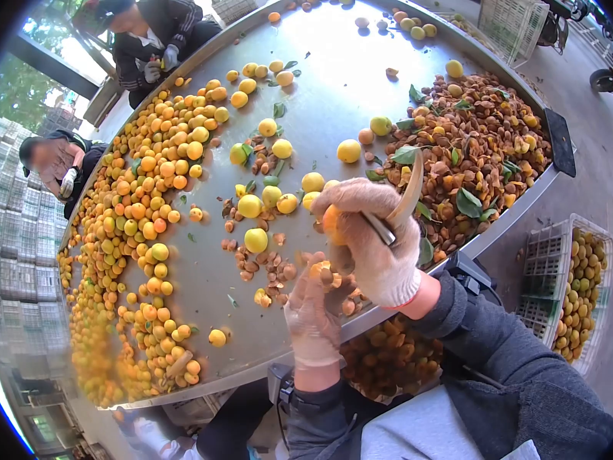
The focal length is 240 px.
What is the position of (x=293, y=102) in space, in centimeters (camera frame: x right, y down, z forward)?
(-3.6, -31.5, 52.3)

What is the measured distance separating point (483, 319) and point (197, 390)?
0.581m

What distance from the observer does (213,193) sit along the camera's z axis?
54.9cm

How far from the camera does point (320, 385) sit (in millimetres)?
258

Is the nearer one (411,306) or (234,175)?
(411,306)

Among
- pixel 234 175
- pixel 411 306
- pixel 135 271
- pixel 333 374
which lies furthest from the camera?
pixel 135 271

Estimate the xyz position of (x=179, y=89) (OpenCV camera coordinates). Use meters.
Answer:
(-0.506, -0.552, 0.707)

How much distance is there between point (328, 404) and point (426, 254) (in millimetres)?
280

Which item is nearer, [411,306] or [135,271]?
[411,306]

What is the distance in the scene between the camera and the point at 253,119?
0.560 meters

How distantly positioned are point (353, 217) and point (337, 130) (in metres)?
0.350

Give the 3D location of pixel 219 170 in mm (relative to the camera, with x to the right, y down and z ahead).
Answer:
(-224, -152, 567)

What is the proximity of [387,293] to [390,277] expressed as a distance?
0.072ft

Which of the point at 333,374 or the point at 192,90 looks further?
the point at 192,90

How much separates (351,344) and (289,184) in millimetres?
418

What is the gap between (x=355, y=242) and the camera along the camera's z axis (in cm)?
18.6

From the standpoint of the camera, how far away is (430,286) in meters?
0.219

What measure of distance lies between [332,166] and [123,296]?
774mm

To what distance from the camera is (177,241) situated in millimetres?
534

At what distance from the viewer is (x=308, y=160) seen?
1.566 ft

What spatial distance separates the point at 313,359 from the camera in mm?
256

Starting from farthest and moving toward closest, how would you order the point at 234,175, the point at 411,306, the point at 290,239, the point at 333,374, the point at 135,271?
the point at 135,271, the point at 234,175, the point at 290,239, the point at 333,374, the point at 411,306

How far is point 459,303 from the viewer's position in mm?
216
